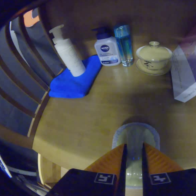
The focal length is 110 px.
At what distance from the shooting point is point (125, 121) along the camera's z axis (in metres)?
0.19

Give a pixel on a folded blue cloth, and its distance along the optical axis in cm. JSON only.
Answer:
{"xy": [74, 80], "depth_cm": 29.1}

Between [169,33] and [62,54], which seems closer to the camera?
[169,33]

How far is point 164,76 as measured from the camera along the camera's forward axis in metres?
0.22

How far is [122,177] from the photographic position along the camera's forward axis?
2.44 inches

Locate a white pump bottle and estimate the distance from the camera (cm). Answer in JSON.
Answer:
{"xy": [68, 51], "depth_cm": 24.6}

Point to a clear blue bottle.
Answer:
(124, 44)

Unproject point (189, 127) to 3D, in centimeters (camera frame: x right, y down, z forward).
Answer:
(15.2, 6.0, 13.1)

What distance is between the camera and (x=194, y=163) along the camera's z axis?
88 millimetres

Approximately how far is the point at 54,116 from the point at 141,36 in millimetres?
316

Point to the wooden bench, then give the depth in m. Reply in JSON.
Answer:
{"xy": [79, 126], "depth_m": 0.221}

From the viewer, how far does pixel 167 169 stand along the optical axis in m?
0.06

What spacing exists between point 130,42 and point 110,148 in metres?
0.26

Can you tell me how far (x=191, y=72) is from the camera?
0.12 metres

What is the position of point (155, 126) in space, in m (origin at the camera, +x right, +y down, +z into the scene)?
(0.095, 0.057, 0.161)

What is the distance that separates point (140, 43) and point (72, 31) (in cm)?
20.3

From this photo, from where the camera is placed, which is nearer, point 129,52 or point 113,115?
point 113,115

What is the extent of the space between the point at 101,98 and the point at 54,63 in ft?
0.76

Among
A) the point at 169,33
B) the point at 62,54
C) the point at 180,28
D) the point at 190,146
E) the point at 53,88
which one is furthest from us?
the point at 53,88

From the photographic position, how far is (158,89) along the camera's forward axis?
0.20 m

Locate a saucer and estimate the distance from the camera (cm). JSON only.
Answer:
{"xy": [152, 72], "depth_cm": 21.9}

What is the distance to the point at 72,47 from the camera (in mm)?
249

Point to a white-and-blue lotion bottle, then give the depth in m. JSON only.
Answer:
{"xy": [106, 48], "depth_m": 0.247}
